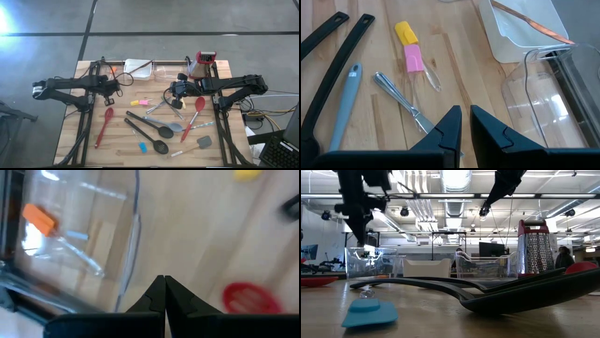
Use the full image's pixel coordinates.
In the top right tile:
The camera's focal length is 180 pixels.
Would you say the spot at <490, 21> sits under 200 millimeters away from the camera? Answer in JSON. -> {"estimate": false}
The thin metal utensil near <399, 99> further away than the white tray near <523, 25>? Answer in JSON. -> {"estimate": false}
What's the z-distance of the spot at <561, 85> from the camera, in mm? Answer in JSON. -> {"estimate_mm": 406}
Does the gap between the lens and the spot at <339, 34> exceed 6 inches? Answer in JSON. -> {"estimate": true}
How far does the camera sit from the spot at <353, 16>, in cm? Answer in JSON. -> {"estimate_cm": 36.4}
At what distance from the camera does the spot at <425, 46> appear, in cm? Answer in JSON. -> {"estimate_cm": 37.3}
